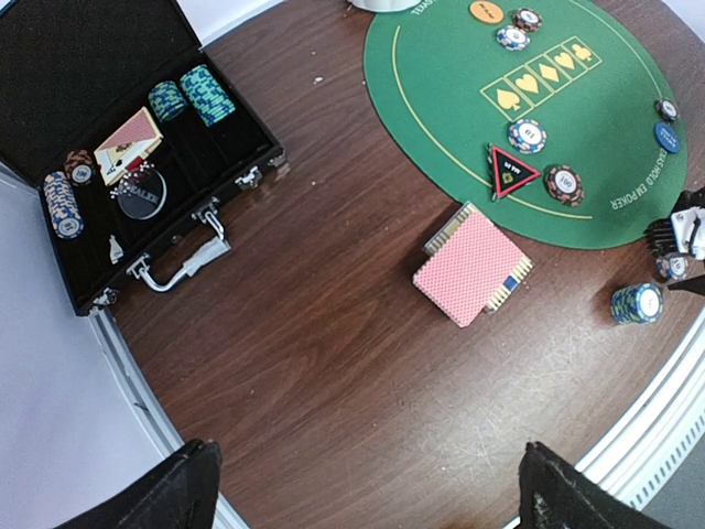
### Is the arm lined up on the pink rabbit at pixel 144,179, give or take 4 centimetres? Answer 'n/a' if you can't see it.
n/a

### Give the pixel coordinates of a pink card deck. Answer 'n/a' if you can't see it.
472,270

